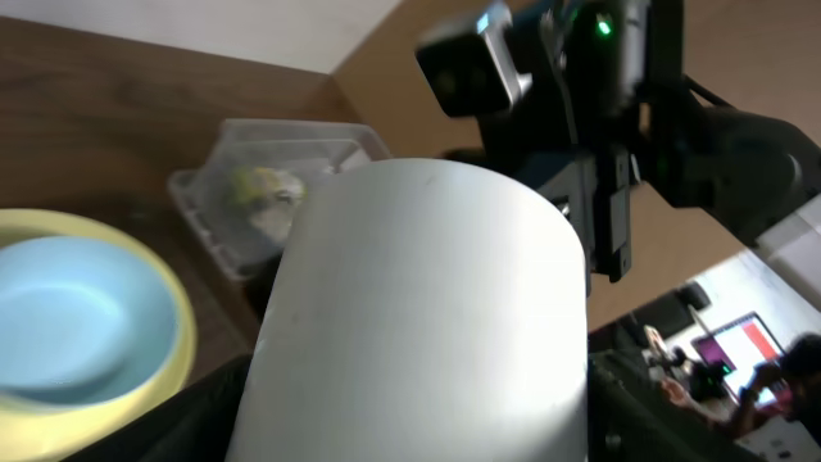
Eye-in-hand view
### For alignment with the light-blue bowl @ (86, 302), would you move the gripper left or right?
Left.

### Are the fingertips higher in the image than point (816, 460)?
Yes.

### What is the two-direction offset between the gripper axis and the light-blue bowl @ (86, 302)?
Left by 25.0 centimeters, then down by 11.5 centimeters.

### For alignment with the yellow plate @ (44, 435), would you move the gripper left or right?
Left.

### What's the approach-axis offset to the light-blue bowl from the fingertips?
Around 18.8 centimeters.

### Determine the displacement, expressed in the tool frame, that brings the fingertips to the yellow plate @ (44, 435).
Left by 22.4 centimeters, then down by 15.0 centimeters, then forward by 10.0 centimeters.

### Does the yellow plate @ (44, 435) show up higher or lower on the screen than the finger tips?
Lower.

